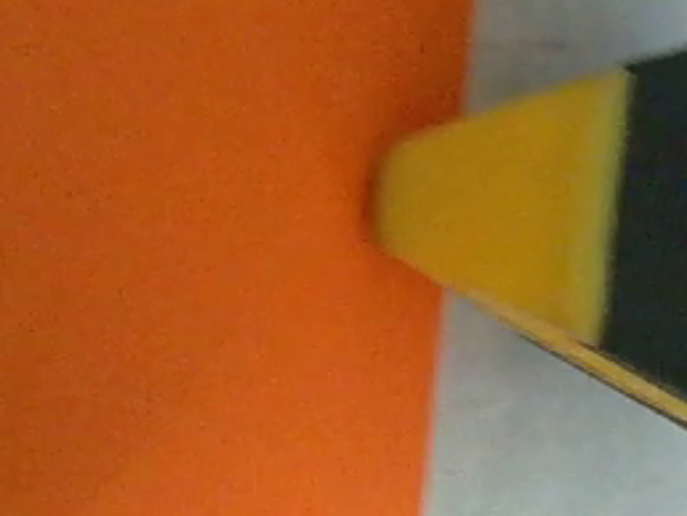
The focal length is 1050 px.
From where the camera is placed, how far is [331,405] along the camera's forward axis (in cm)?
15.2

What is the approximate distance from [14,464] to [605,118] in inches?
3.20

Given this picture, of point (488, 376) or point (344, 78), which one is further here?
point (488, 376)

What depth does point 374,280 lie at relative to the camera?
155 millimetres

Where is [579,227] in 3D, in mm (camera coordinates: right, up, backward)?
(29, 4, -129)

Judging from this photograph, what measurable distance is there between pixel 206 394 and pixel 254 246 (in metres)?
0.020

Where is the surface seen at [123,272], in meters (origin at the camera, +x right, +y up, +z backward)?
(-0.026, -0.002, -0.125)

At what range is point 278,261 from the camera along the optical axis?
142mm

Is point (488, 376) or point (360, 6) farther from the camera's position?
point (488, 376)

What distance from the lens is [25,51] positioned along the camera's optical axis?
11.4 centimetres

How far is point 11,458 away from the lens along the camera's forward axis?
0.385ft

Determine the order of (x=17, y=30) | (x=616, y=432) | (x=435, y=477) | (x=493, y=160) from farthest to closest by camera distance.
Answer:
(x=616, y=432) > (x=435, y=477) > (x=493, y=160) > (x=17, y=30)

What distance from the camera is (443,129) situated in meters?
0.146

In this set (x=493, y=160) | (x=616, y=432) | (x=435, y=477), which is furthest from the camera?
(x=616, y=432)

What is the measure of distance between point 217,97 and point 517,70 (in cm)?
6.2

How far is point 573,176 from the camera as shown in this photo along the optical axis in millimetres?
130

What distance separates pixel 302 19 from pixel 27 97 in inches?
1.59

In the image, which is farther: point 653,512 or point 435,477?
point 653,512

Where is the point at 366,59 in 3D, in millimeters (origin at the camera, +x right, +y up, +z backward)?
(3, 27, -149)

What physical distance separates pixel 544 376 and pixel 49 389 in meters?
0.100

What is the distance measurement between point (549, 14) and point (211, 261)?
0.258 ft

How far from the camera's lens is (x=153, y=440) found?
130 mm

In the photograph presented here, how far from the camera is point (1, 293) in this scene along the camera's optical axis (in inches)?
4.51
